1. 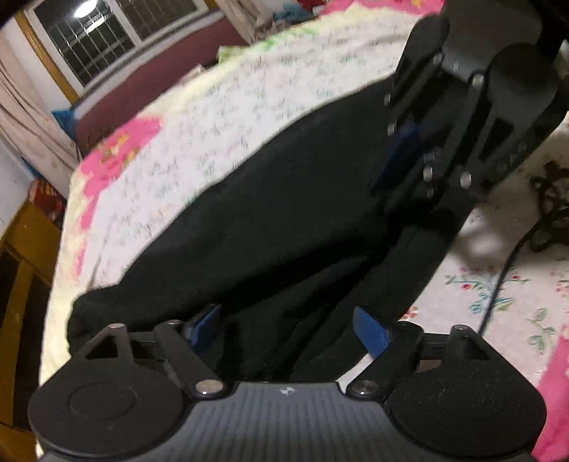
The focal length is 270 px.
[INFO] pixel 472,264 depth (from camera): 13.9 cm
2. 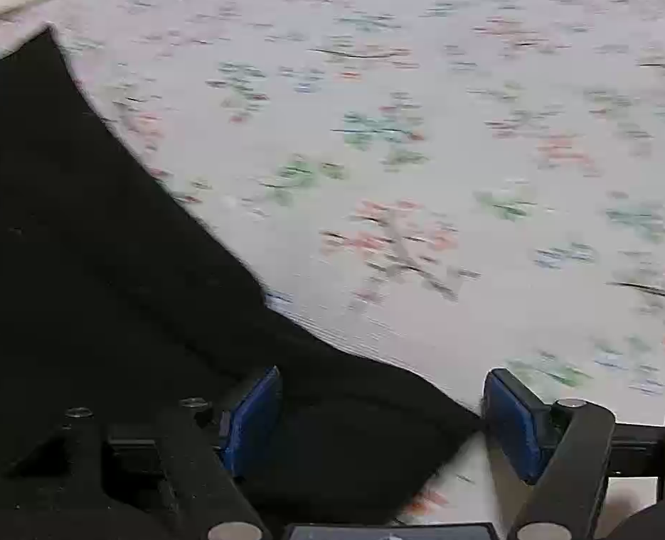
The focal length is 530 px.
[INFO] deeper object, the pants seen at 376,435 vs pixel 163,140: Pixel 163,140
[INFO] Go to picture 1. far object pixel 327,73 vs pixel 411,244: Pixel 327,73
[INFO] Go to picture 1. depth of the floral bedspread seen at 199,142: 41.0 cm
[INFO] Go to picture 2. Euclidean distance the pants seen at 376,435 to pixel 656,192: 19.0 cm
